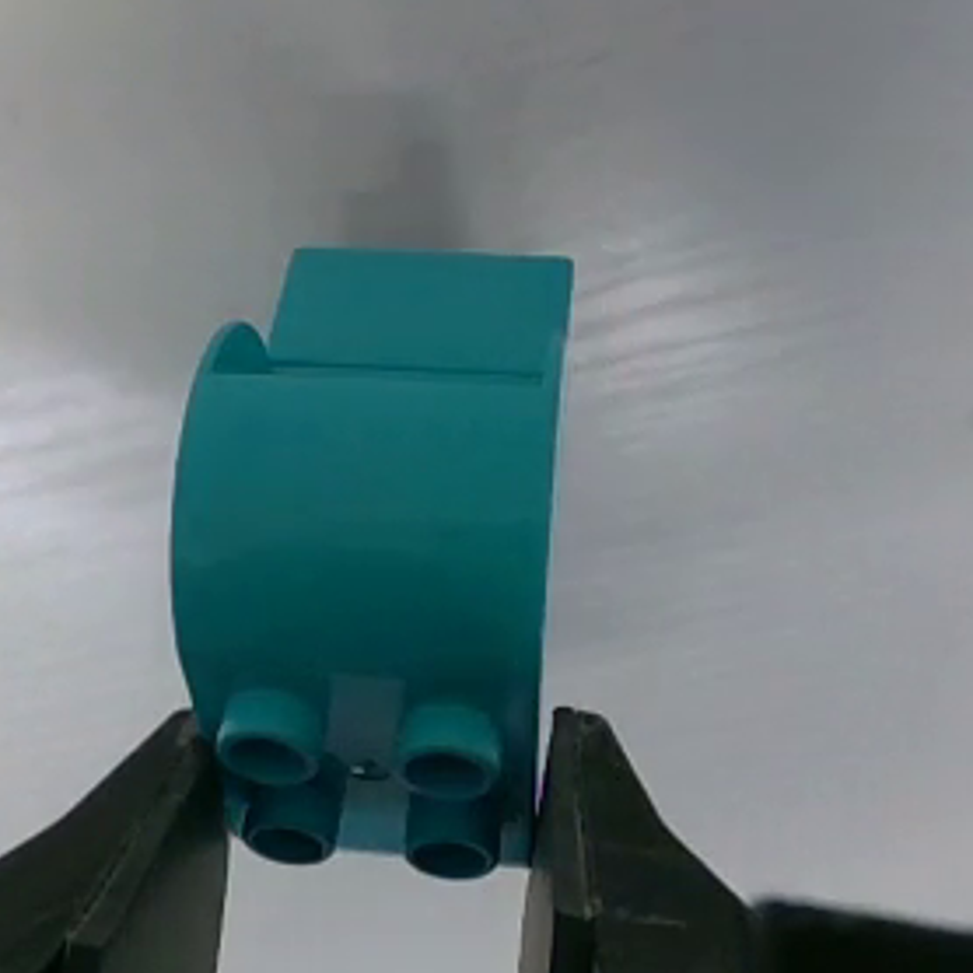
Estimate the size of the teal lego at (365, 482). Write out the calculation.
Real span ≈ 5.8 cm
Edges: (340, 848), (382, 254)
Span in the image = √((382 − 340)² + (848 − 254)²) = 595 px
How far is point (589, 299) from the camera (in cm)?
18.3
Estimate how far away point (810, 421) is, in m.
0.200
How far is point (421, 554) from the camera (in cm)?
11.4
